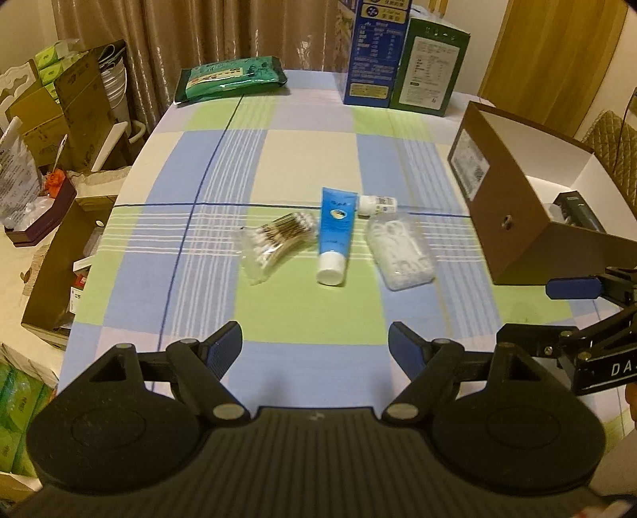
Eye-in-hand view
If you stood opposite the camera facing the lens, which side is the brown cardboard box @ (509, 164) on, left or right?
left
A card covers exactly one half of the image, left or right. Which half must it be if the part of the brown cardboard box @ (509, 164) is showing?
left
